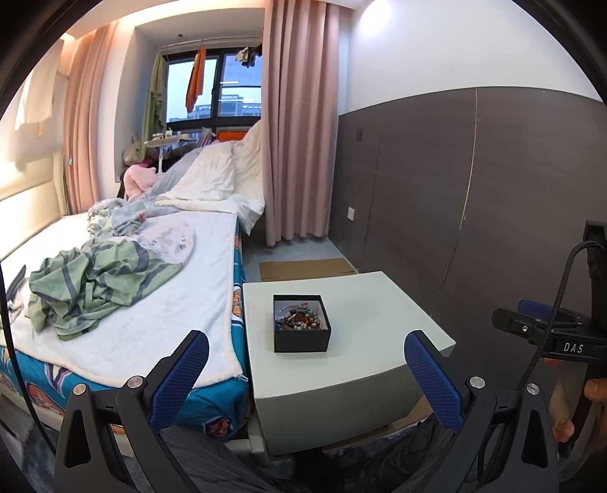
- camera depth of the bed near 151,303: 50 cm
- camera depth of the point at 490,157: 57 cm
- camera depth of the point at 346,70: 158 cm
